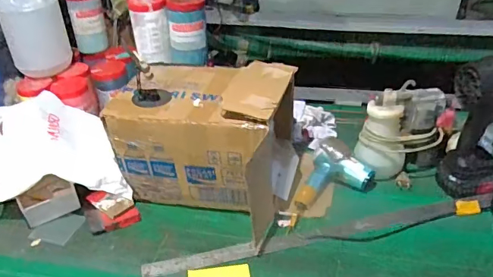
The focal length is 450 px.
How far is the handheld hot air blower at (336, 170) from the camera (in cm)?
95.2
